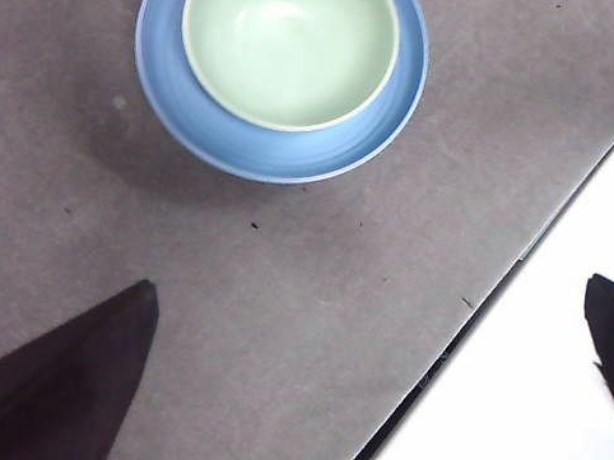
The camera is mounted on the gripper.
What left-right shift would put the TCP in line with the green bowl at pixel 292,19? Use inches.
left by 2.4
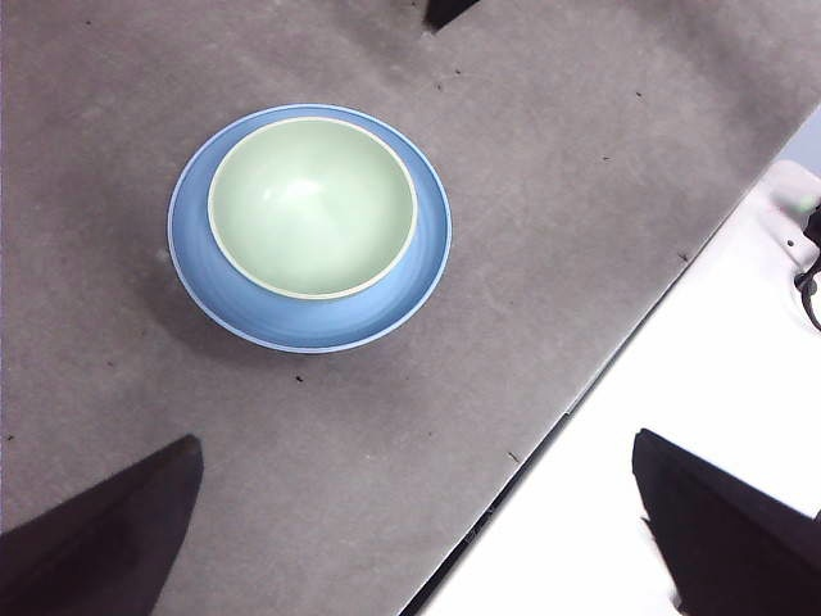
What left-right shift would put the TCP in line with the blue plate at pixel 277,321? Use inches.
left by 3.9
